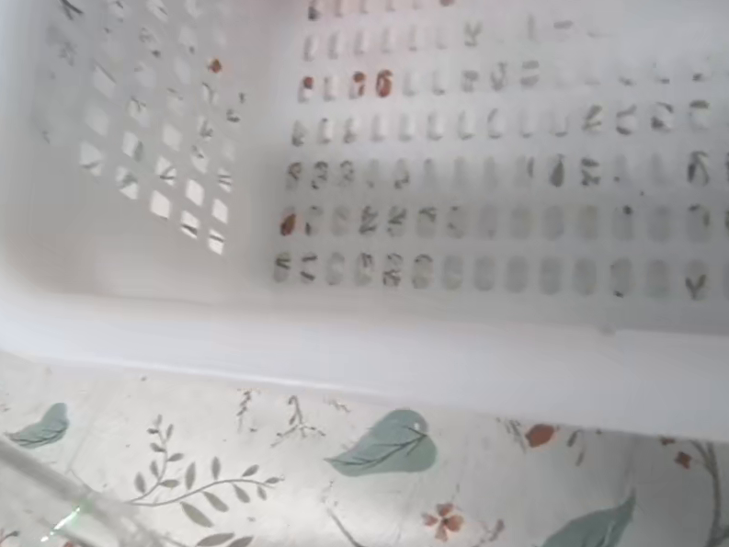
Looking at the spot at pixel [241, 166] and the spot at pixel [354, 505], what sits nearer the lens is the spot at pixel [354, 505].
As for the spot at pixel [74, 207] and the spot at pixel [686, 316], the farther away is the spot at pixel [686, 316].
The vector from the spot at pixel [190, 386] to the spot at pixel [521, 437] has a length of 112 millimetres.
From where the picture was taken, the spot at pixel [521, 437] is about 192 millimetres away.
